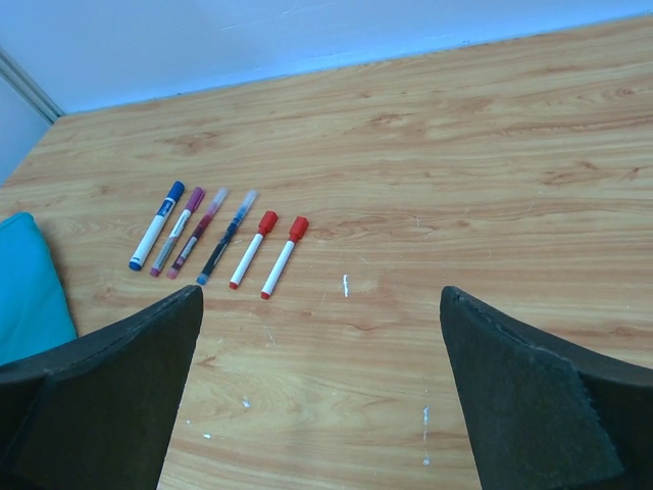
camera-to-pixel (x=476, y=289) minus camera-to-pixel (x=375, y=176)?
-0.122 m
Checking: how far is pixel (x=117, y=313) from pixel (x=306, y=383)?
0.261 m
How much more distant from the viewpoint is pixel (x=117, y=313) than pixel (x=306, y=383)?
0.116 m
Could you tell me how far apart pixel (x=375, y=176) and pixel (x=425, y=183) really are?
0.062 m
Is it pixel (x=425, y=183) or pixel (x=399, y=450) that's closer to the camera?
pixel (x=399, y=450)
